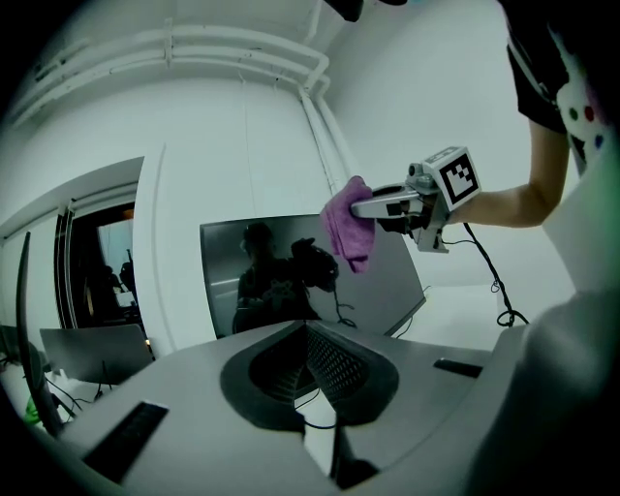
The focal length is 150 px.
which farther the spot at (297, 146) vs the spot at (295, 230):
spot at (297, 146)
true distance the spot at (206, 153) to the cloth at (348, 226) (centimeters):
86.9
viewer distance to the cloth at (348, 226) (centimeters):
23.2
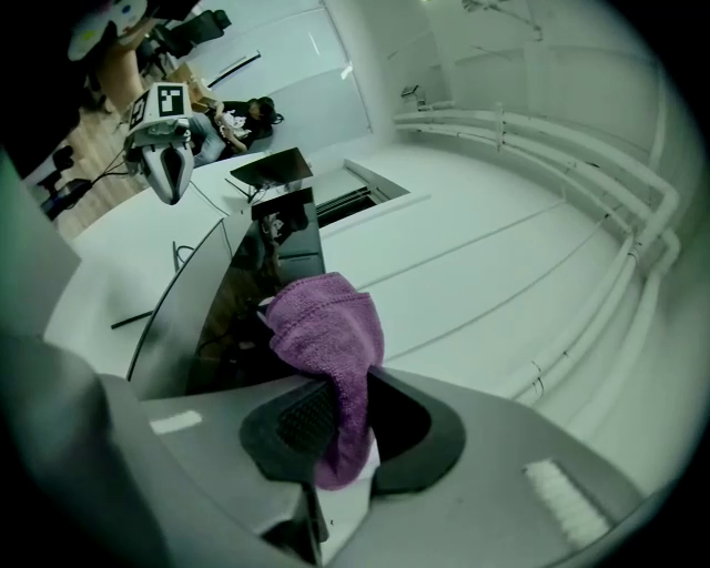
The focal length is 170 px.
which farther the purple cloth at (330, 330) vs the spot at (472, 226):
spot at (472, 226)
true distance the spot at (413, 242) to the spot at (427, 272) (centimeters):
19.8
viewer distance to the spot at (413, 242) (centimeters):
76.2
